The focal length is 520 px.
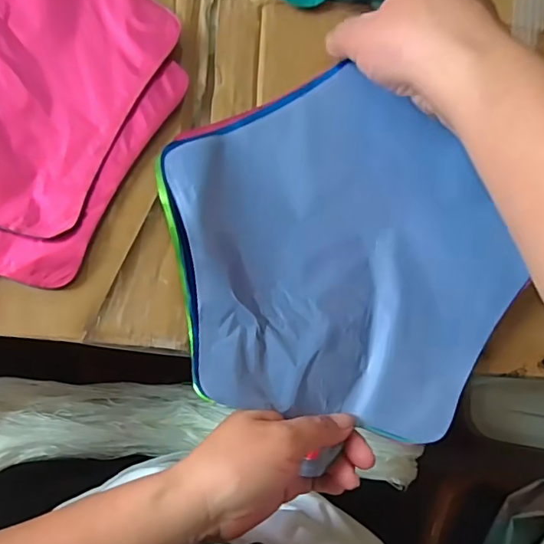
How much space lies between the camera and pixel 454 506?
2.134ft

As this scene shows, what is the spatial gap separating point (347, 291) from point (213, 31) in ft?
0.652

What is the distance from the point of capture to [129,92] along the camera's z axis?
345 millimetres

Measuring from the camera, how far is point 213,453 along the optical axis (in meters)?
0.275

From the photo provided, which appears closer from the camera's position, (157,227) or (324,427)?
(324,427)

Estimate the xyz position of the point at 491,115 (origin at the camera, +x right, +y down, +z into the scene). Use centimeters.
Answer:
(9.6, -6.5, 26.1)

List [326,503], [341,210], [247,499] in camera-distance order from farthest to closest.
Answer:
[326,503] → [341,210] → [247,499]

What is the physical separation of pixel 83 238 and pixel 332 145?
17.3cm

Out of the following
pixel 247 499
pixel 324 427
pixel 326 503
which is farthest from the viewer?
pixel 326 503

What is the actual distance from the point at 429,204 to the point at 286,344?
13.1cm

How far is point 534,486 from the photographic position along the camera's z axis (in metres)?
0.610

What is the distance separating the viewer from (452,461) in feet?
2.241

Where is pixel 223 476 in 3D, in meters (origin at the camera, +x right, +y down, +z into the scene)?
(-0.027, 0.113, 0.265)

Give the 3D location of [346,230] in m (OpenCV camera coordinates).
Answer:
(0.047, -0.023, 0.358)

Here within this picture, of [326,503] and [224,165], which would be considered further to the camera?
[326,503]

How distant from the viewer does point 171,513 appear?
0.256 metres

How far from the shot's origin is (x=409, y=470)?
1.755 feet

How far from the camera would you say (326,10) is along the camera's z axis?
15.54 inches

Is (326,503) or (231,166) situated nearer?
(231,166)

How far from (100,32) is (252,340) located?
0.221m

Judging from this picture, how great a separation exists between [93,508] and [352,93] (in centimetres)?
30.2

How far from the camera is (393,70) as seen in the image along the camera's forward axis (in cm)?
30.8

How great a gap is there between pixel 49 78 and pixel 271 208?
0.163m
